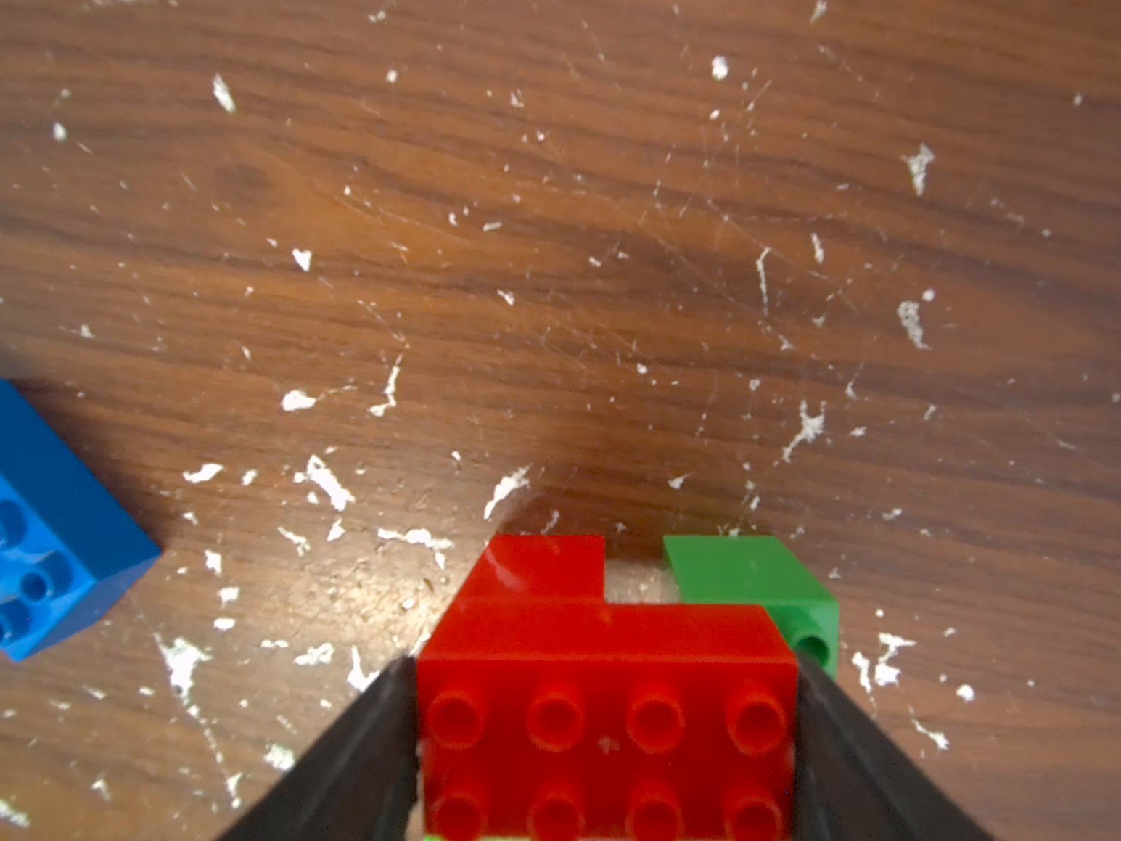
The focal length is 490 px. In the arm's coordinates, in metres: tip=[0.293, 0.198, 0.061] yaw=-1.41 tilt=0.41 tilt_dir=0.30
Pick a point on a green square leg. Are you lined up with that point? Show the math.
Green square leg: at (730, 570)
Going straight down, the gripper lands at: (583, 687)
Error right in the image ≈ 0.033 m
Error up in the image ≈ 0.015 m
Image right, in the arm's axes = (cos(yaw), sin(yaw)) = (cos(-1.41), sin(-1.41)) = (0.160, -0.987)
Image up, in the arm's axes = (-sin(yaw), cos(yaw)) = (0.987, 0.160)
Move = error right × image right + error up × image up = 0.033 × (0.160, -0.987) + 0.015 × (0.987, 0.160) = (0.020, -0.030) m
Target = tip + move = (0.293, 0.198) + (0.020, -0.030) = (0.313, 0.168) m
Length of the move = √(0.020² + (-0.030)²) = 0.036 m
Lined up (within 0.02 m)? 0.036 ≥ 0.02, so no
